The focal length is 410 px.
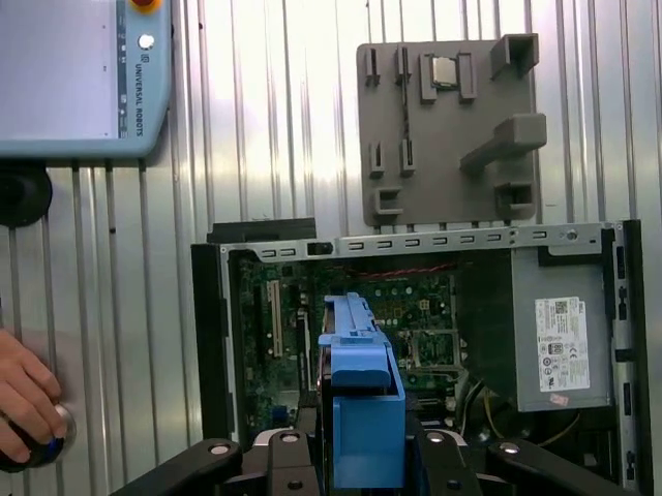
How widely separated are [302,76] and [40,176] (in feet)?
1.099

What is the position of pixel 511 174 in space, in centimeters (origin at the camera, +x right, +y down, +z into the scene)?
(22.1, -9.5, 49.3)

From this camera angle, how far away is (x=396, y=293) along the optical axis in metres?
0.477

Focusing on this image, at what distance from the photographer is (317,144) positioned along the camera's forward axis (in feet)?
1.628

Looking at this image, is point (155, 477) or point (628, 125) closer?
point (155, 477)

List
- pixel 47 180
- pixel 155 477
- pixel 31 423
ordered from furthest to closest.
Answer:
pixel 47 180
pixel 31 423
pixel 155 477

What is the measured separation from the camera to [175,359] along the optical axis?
19.46 inches

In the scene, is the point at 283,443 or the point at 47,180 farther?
the point at 47,180

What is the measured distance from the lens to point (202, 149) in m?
0.494

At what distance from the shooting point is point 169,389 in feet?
1.622

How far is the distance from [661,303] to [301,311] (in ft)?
1.478

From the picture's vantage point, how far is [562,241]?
327 millimetres

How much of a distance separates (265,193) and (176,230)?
4.58 inches

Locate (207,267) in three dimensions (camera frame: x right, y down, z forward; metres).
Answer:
(-0.094, 0.011, 0.318)

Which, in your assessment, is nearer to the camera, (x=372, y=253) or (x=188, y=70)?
(x=372, y=253)

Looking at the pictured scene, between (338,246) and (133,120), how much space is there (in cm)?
29.9

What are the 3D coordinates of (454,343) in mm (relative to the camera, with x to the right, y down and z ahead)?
(145, 105, 472)

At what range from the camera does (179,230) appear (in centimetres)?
49.4

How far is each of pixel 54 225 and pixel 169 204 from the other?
0.141 meters

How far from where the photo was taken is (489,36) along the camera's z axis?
500mm

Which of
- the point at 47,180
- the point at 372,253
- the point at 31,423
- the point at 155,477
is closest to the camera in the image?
the point at 155,477

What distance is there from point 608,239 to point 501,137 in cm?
12.7

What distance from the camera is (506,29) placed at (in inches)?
19.72
